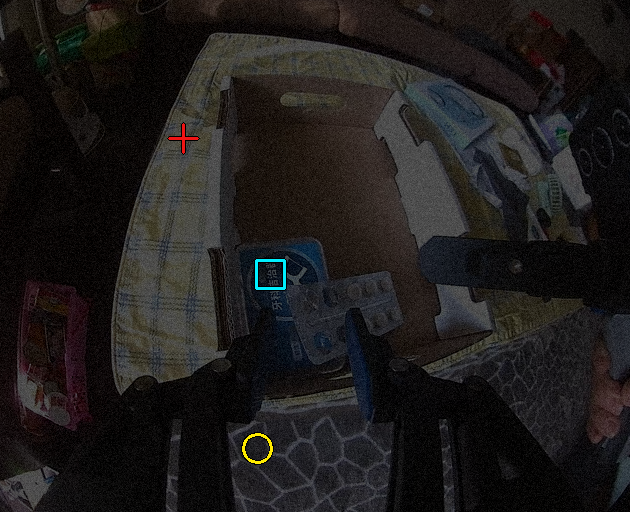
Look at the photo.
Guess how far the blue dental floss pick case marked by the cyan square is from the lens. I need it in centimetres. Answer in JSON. {"value_cm": 16.1}
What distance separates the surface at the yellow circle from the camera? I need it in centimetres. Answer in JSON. {"value_cm": 14.9}
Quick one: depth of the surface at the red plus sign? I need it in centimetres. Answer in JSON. {"value_cm": 22.1}
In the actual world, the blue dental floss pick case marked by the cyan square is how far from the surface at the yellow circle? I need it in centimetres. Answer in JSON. {"value_cm": 13.0}
